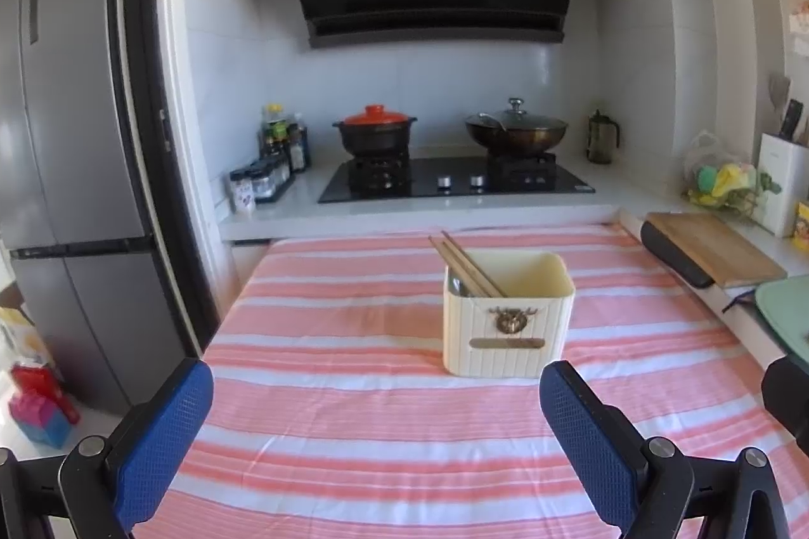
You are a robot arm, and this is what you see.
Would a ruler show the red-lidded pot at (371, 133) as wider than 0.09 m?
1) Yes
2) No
1)
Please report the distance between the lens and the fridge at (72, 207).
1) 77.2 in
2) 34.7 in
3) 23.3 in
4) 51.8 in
2)
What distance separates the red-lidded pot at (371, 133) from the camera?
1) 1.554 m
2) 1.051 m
2)
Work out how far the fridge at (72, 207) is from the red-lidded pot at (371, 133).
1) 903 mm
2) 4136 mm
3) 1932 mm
1)
